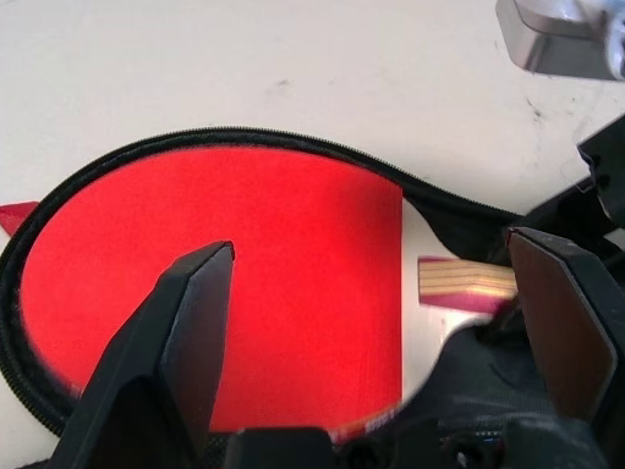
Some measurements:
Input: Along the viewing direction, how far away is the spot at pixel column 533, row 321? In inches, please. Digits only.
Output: 4.2
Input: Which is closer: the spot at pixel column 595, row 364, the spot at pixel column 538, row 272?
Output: spot at pixel column 595, row 364
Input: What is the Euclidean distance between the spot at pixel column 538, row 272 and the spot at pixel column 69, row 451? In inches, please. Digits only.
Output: 3.7
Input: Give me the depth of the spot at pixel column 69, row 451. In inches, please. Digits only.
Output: 2.6
